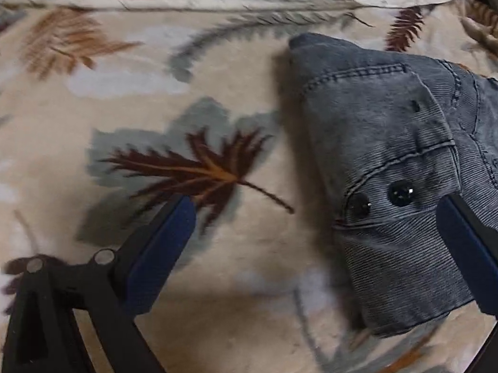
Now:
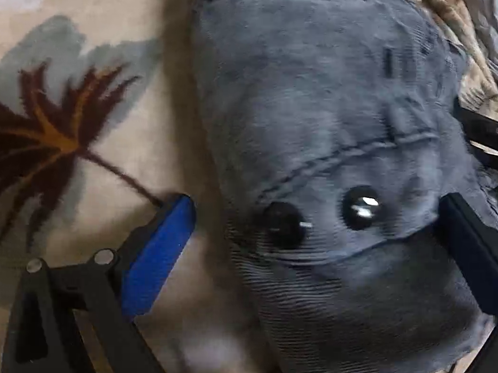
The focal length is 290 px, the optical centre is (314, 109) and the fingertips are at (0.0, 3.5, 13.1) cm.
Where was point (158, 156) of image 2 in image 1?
[289, 181]
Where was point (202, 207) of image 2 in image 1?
[317, 211]
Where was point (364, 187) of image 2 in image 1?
[401, 181]
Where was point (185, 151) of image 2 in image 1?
[305, 179]
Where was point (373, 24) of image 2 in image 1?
[407, 91]
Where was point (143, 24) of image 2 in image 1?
[266, 101]
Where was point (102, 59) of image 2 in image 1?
[244, 125]
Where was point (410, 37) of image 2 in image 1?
[431, 94]
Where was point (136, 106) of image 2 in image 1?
[272, 153]
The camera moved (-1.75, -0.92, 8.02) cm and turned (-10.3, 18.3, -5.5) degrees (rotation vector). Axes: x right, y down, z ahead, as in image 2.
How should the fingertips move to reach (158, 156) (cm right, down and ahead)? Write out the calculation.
In image 1: (289, 181)
Lens distortion: large, but it mostly cancels out here
With the camera's turn undone = (289, 181) rotated by (10.3, -18.3, 5.5) degrees = (187, 123)
Parallax in y = 123 − 156 = -33 px
Pixels from centre = 123 − 109 = 14 px
Depth = (focal length × move down − pixels from centre × move ahead) ÷ parallax = (290 × (-0.92) − 14 × 8.02) ÷ (-33) = (-266.8 − 112.28) ÷ (-33) = -379.08 ÷ (-33) = 11.5 cm
Right of the camera ≈ -7.0 cm
Down from the camera ≈ 2.1 cm
From the fingertips = (right, down, depth) − fingertips = (-7.0, 2.1, 11.5) − (0.0, 3.5, 13.1) = (-7.0, -1.4, -1.6) cm
Would the fingertips close on that exact spot? no
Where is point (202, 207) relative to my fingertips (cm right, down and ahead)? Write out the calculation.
In image 1: (317, 211)
Lens distortion: large, but it mostly cancels out here
With the camera's turn undone = (317, 211) rotated by (10.3, -18.3, 5.5) degrees = (216, 154)
Parallax in y = 154 − 207 = -53 px
Pixels from centre = 154 − 109 = 45 px
Depth = (focal length × move down − pixels from centre × move ahead) ÷ parallax = (290 × (-0.92) − 45 × 8.02) ÷ (-53) = (-266.8 − 360.9) ÷ (-53) = -627.7 ÷ (-53) = 11.8 cm
Right of the camera ≈ -5.0 cm
Down from the camera ≈ 4.4 cm
From the fingertips = (right, down, depth) − fingertips = (-5.0, 4.4, 11.8) − (0.0, 3.5, 13.1) = (-5.0, 0.9, -1.3) cm
Would the fingertips close on that exact spot? no
